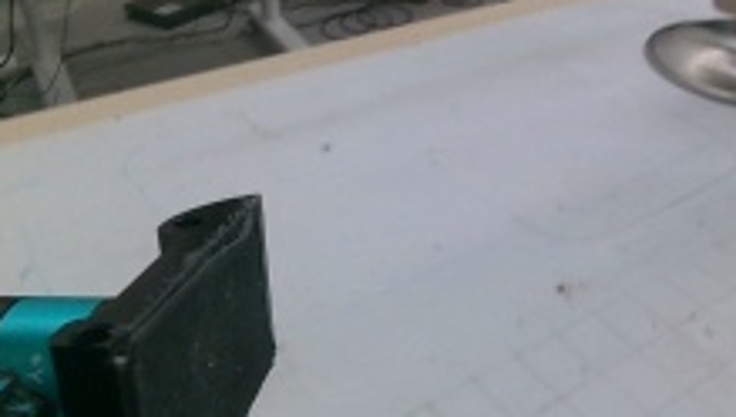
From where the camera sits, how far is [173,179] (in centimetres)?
36.8

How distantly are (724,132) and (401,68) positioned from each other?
7.92 inches

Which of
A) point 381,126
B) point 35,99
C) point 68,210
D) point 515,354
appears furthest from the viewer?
point 35,99

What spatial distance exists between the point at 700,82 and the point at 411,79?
0.600ft

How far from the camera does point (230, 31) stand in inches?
85.54

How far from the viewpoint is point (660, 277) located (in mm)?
292

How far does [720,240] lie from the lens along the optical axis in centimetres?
31.1

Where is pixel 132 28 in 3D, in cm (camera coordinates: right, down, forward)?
(-67.2, -52.3, 222.0)

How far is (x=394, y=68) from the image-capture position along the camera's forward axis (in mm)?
470

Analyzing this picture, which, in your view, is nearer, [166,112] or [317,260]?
[317,260]

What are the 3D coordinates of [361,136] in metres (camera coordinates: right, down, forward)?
(-0.002, -0.039, 0.398)

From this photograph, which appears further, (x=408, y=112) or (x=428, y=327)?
(x=408, y=112)

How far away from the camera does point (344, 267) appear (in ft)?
1.010

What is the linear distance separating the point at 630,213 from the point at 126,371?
30.0 cm

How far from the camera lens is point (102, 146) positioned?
1.308 feet

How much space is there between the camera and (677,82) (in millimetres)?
442

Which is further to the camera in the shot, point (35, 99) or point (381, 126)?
point (35, 99)

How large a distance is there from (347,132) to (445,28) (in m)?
0.166

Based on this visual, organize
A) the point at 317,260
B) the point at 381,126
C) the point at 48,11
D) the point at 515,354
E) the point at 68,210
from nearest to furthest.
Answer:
the point at 515,354 → the point at 317,260 → the point at 68,210 → the point at 381,126 → the point at 48,11

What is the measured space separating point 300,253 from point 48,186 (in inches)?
5.33

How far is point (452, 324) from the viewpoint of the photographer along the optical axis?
10.91 inches

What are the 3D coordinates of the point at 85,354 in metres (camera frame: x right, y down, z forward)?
(-0.025, 0.013, 0.068)

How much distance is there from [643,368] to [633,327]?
21 millimetres
